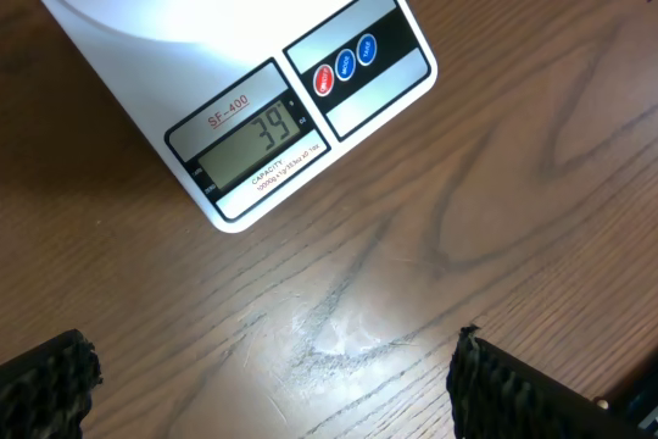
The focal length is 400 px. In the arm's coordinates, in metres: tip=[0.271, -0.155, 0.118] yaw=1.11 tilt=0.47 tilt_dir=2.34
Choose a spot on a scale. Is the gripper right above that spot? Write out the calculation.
Scale: pixel (255, 83)
Spot straight below the gripper: (235, 277)
Gap right in the picture ≈ 0.007 m
Gap up in the picture ≈ 0.101 m
Picture right, in the arm's axes = (cos(yaw), sin(yaw)) = (cos(1.11), sin(1.11)) = (0.445, 0.896)
Picture up, in the arm's axes = (-sin(yaw), cos(yaw)) = (-0.896, 0.445)
Move = gap right × picture right + gap up × picture up = 0.007 × (0.445, 0.896) + 0.101 × (-0.896, 0.445) = (-0.087, 0.051) m
New position = tip + move = (0.271, -0.155) + (-0.087, 0.051) = (0.184, -0.104) m
Length of the move = √((-0.087)² + 0.051²) = 0.101 m
Lined up (within 0.02 m)? 0.101 ≥ 0.02, so no
